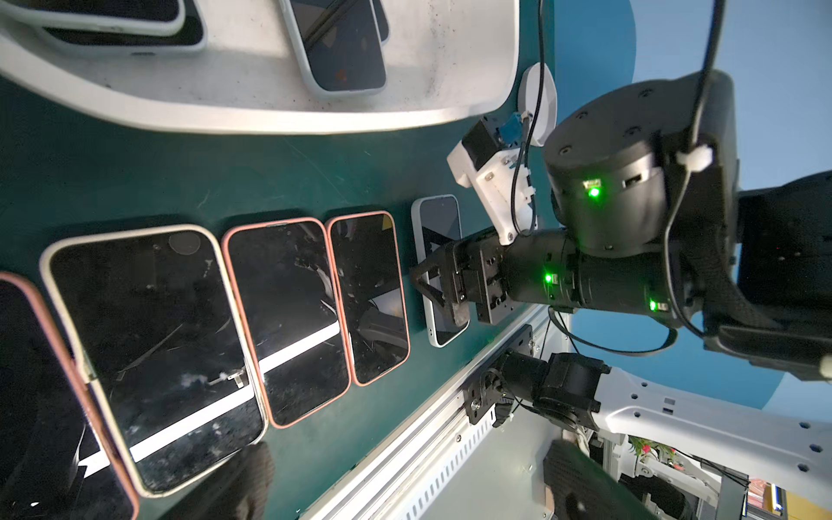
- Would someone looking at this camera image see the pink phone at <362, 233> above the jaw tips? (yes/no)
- Yes.
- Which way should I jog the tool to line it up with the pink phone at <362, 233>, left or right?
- The pink phone at <362, 233>? left.
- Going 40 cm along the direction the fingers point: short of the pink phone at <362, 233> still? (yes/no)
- No
